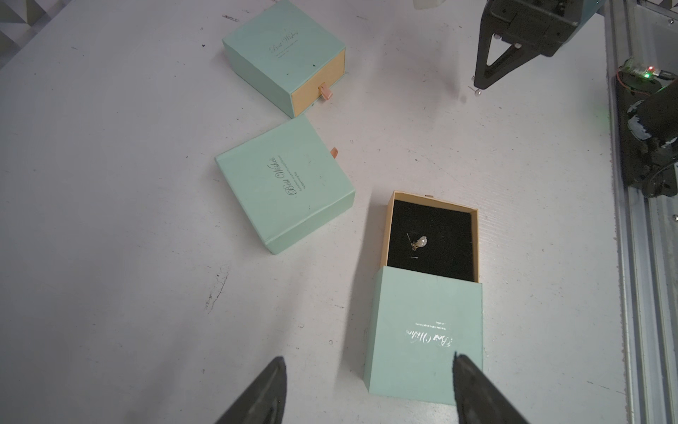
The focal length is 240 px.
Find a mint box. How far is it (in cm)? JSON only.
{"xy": [283, 53], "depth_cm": 24.2}
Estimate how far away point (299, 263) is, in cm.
22.2
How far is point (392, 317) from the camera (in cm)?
19.0
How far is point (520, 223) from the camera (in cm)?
26.8
